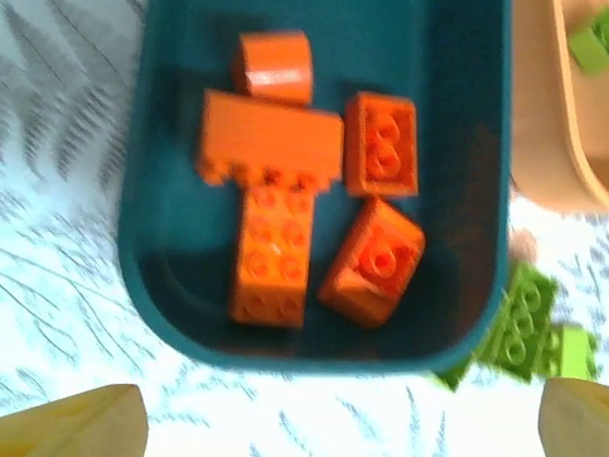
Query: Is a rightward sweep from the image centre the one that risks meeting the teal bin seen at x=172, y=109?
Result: no
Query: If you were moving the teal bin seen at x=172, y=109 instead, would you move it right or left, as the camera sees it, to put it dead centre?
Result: right
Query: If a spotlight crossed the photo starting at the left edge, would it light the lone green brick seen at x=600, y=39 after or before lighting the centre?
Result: after
